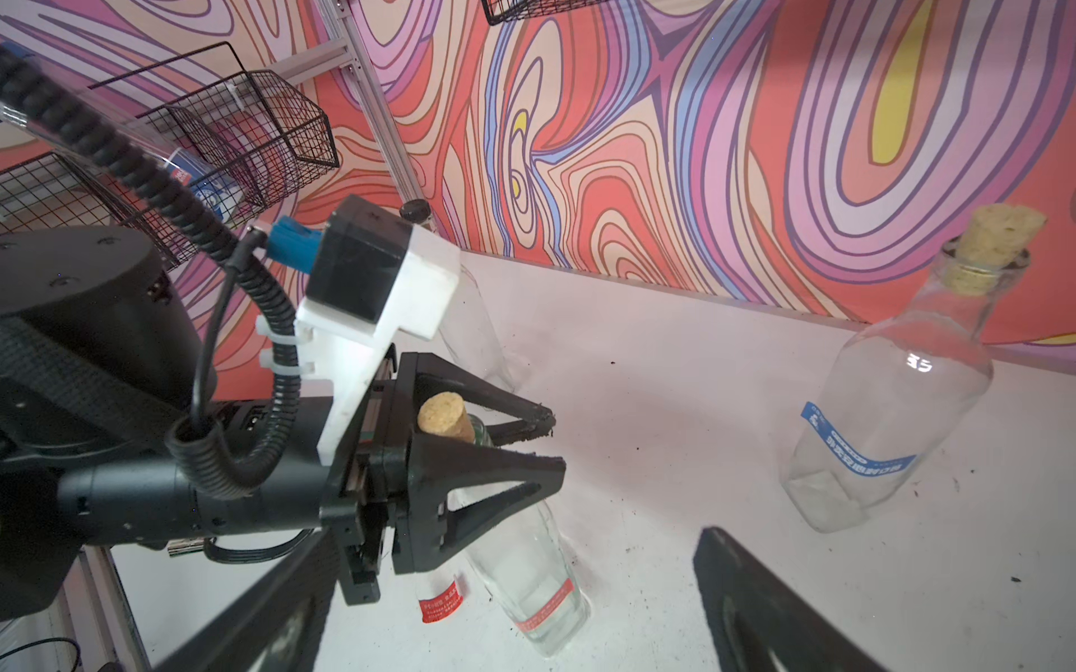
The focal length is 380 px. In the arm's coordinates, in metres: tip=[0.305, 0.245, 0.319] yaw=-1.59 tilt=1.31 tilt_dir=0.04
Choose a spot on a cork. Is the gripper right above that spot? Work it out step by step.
Cork: at (446, 415)
Where the gripper would land: below the image
Offset right in the image ≈ -0.044 m
Offset up in the image ≈ 0.072 m
Image right, in the arm's axes = (cos(yaw), sin(yaw)) = (cos(-1.59), sin(-1.59)) = (-0.019, -1.000)
Image up, in the arm's axes = (-sin(yaw), cos(yaw)) = (1.000, -0.019)
Move = offset right × image right + offset up × image up = -0.044 × (-0.019, -1.000) + 0.072 × (1.000, -0.019) = (0.073, 0.043) m
Target = tip + move = (0.305, 0.245) + (0.073, 0.043) = (0.378, 0.288) m
Distance to move = √(0.073² + 0.043²) = 0.085 m
Lined up (within 0.02 m)? 0.085 ≥ 0.02, so no
